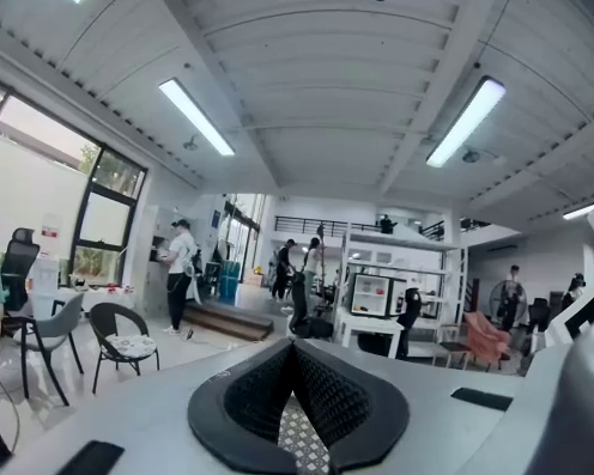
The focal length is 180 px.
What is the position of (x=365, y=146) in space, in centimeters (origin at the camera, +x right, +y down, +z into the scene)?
(90.5, -120.0, 220.0)

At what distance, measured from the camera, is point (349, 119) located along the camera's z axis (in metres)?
1.797

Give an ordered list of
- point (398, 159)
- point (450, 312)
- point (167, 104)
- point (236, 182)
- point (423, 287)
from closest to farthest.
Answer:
point (167, 104)
point (398, 159)
point (450, 312)
point (236, 182)
point (423, 287)

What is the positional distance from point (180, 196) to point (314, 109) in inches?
117.12

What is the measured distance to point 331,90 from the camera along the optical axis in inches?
57.82

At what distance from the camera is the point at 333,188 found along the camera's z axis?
3260 millimetres

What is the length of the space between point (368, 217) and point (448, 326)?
4191 mm

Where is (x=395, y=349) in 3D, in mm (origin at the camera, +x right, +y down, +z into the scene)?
(969, 1065, 1445)

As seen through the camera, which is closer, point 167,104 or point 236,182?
point 167,104

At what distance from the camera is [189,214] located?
11.517 feet

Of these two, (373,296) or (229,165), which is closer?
(373,296)

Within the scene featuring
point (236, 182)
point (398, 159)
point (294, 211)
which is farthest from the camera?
point (294, 211)

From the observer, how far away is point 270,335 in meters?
2.640

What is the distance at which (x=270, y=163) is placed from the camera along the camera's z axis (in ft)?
9.017

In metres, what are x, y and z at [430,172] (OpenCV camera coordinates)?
(2.039, -1.012, 2.386)

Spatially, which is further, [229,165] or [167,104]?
[229,165]

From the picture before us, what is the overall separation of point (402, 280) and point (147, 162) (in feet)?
13.667

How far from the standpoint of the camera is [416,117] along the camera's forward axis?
150.7cm

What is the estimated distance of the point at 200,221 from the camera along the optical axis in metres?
3.789

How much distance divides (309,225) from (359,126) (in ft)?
12.995

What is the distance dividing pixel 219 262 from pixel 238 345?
8.291ft

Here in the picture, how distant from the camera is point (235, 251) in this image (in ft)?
16.555

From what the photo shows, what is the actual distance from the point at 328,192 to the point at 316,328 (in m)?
2.323
